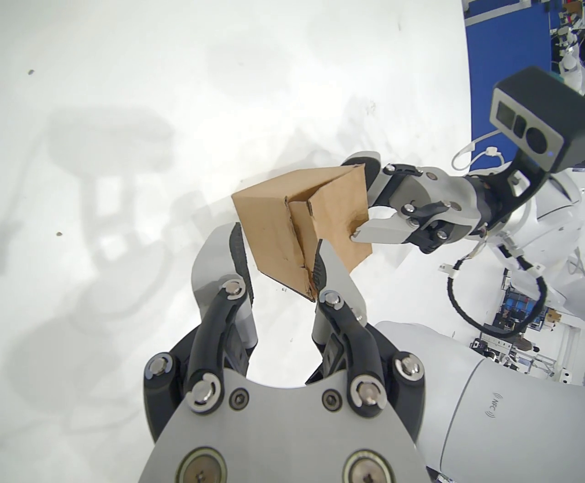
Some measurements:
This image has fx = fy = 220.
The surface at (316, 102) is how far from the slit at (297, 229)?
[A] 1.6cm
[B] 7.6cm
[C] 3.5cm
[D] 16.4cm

[D] 16.4cm

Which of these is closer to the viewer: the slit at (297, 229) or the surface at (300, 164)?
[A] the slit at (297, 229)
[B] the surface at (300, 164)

[A] the slit at (297, 229)

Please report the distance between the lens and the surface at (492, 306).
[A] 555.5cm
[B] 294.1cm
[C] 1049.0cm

[A] 555.5cm

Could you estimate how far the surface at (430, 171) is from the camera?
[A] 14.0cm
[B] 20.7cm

[B] 20.7cm

